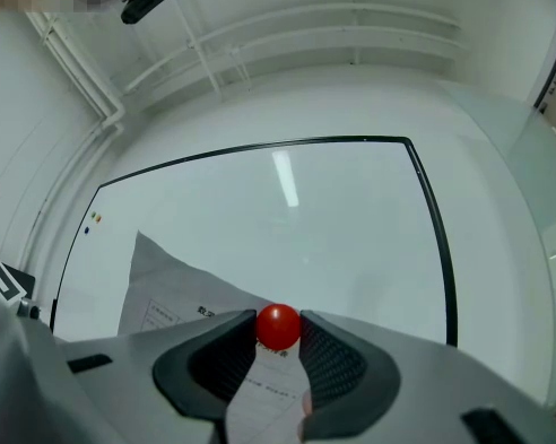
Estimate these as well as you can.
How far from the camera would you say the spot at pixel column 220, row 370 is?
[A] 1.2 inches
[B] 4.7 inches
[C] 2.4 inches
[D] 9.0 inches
[C]
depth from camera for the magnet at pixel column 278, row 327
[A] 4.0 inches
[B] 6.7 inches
[A]
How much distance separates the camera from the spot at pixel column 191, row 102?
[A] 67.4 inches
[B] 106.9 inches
[A]
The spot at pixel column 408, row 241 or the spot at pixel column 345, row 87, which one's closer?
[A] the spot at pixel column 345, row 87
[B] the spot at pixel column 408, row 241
[B]
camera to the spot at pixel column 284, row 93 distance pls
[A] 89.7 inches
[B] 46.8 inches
[B]
